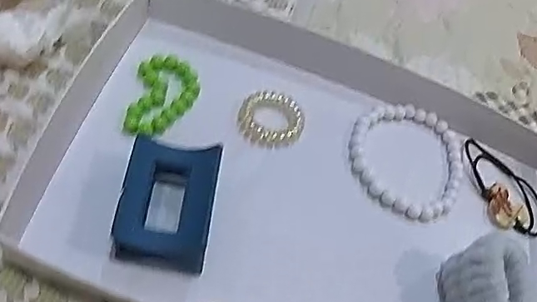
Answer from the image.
If a grasp were aimed at the exact centre of this view, on which side of the blue clip would the gripper close, left or right? Answer: right
Pulling the blue clip toward the side edge of the photo it's closest to: right or left? Answer: left
